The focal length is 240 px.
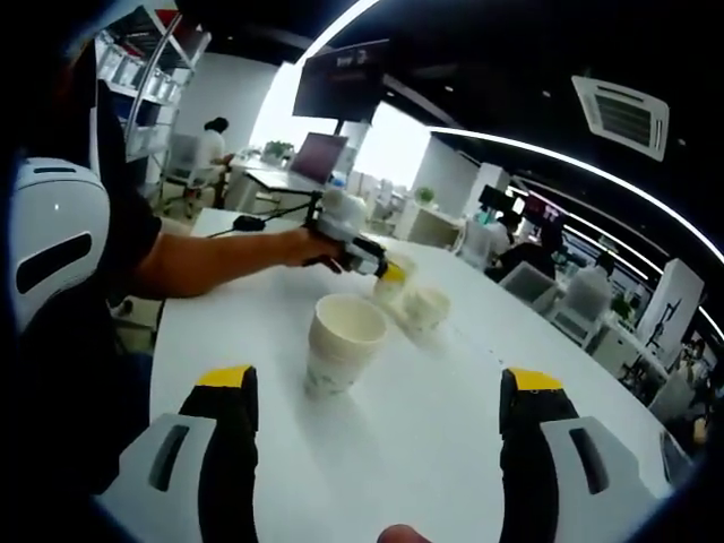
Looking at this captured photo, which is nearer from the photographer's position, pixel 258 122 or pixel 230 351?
pixel 230 351

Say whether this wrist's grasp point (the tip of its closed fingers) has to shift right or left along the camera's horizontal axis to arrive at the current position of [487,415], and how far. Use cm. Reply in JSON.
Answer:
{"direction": "right", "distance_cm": 18.9}

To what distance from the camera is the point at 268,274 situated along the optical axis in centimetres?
58.1

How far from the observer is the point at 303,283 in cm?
61.0

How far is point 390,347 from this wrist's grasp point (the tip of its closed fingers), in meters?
0.365

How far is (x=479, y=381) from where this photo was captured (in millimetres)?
435

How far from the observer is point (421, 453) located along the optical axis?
0.239m

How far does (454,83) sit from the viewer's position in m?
2.469

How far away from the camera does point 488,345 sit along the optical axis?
0.618m

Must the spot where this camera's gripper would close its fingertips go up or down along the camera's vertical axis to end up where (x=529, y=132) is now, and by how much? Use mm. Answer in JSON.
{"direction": "up", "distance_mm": 2029}

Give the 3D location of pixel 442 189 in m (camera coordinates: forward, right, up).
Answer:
(6.125, 1.811, 2.009)

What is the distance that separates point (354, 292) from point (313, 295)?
0.138 meters

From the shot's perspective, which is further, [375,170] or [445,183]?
[445,183]

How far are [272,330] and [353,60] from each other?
3.593m

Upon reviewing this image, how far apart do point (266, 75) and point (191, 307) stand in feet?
16.912

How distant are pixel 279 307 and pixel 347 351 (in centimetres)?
27.2

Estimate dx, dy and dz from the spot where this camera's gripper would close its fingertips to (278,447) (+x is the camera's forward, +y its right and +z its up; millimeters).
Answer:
(62, -119, -148)

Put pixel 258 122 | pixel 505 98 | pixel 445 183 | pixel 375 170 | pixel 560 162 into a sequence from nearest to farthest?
pixel 505 98 < pixel 560 162 < pixel 258 122 < pixel 375 170 < pixel 445 183

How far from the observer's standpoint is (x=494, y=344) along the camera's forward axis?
0.636 meters

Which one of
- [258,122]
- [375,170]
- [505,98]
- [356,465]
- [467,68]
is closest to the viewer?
[356,465]

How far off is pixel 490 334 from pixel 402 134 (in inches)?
218.69

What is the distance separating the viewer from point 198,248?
33.5 centimetres

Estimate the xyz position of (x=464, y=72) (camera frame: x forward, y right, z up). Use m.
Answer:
(2.132, 1.099, 2.377)

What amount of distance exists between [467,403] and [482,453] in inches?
4.58

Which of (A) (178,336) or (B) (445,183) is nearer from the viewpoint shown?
(A) (178,336)

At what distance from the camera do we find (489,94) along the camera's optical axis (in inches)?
91.86

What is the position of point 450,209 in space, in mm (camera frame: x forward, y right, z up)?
(6450, 2112, 1518)
